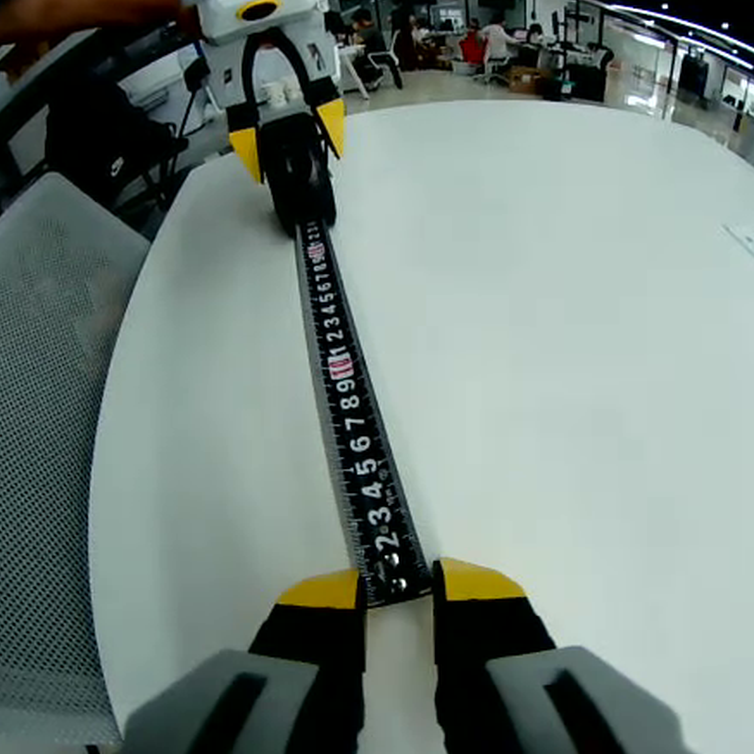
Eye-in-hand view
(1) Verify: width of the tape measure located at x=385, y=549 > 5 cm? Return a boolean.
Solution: False
